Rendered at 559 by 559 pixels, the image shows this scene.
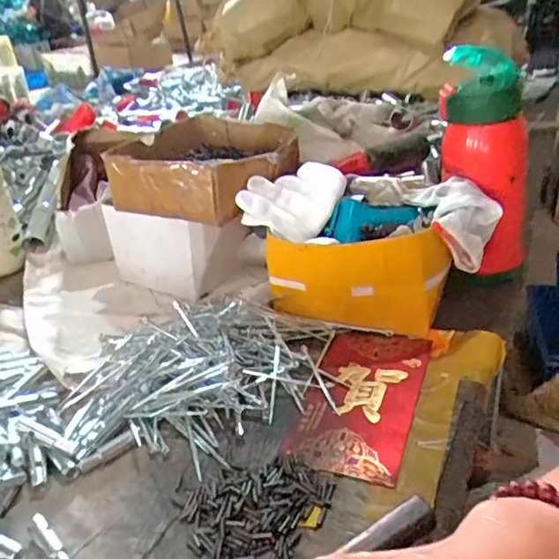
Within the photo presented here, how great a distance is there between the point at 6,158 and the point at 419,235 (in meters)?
0.652

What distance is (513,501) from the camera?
25.1cm

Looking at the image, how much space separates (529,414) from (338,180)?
827 millimetres

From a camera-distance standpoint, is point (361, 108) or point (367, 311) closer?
point (367, 311)

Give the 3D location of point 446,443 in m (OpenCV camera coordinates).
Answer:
(0.118, 0.115, 0.394)

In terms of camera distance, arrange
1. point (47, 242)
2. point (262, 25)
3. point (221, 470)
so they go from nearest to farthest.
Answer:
point (221, 470) → point (47, 242) → point (262, 25)

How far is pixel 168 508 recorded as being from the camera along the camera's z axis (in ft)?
1.218

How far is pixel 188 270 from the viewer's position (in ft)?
1.959

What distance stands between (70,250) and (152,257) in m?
0.140

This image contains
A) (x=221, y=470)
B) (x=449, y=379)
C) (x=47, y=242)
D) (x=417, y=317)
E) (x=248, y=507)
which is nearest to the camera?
(x=248, y=507)

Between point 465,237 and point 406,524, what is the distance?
0.260 meters

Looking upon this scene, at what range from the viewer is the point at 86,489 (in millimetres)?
395

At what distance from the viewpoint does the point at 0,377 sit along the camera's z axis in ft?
1.633

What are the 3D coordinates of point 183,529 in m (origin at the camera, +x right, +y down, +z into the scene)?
(-0.061, 0.158, 0.354)

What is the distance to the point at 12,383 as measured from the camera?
486mm

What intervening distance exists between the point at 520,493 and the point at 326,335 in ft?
0.918

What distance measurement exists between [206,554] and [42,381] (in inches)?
9.28

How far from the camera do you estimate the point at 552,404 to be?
111.1cm

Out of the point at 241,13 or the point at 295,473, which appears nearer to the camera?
the point at 295,473

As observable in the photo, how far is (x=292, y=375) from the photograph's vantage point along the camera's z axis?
18.65 inches

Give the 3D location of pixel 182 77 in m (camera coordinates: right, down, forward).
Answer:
(-0.285, -0.592, 1.636)

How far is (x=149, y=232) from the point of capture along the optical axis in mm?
596

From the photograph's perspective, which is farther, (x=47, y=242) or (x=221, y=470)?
(x=47, y=242)
